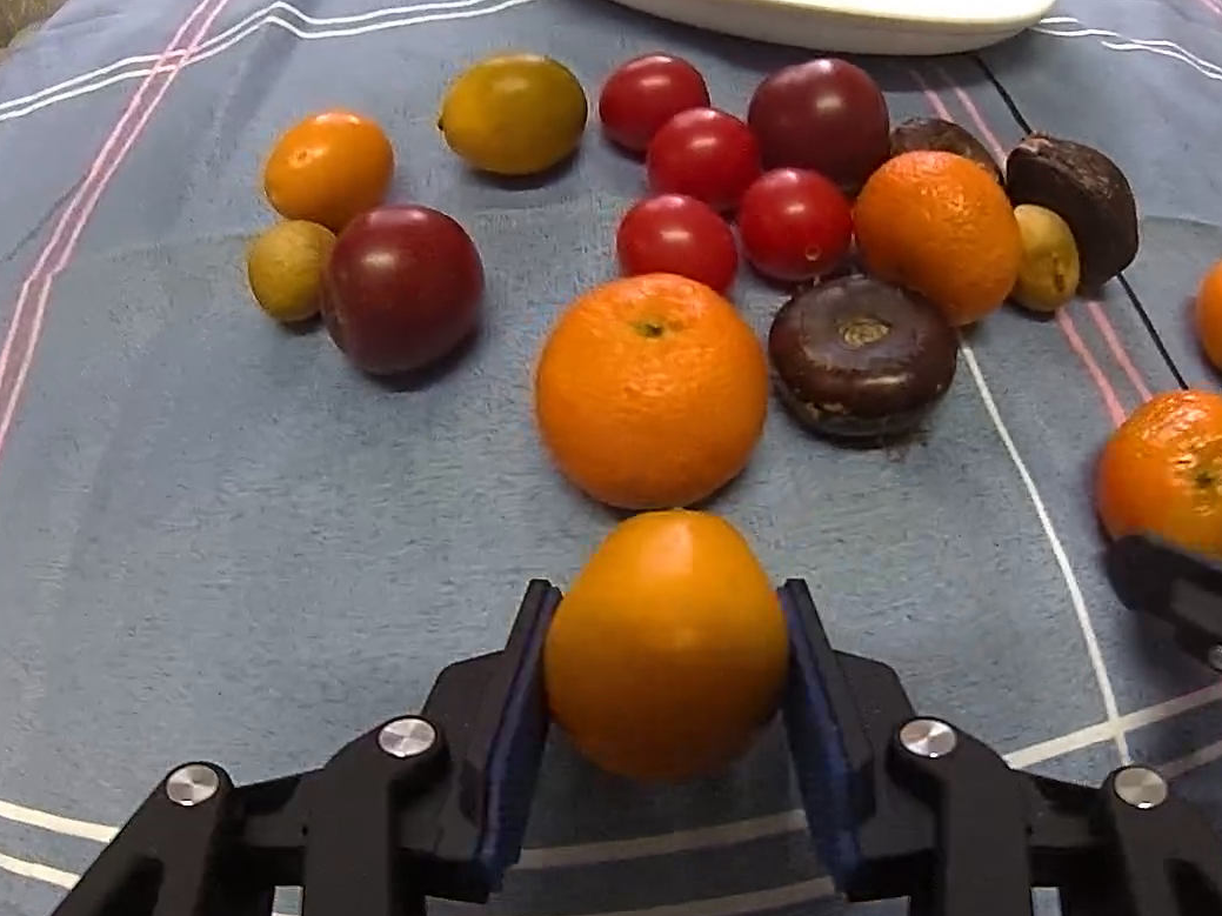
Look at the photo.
[request] Not the length, the width: how wide is the smooth orange kumquat at (x=666, y=646)? Tell me briefly.
[reply] About 3.5 cm across.
[request] Estimate the distance that separates the big orange at (x=652, y=389) and the smooth orange kumquat at (x=666, y=646). Tell me briefly.
[reply] Straight line: 4.8 cm.
[request] In terms of distance to the camera, which is greater: the big orange at (x=652, y=389) or the smooth orange kumquat at (x=666, y=646)? Answer in a sentence.
[reply] The big orange is the more distant one.
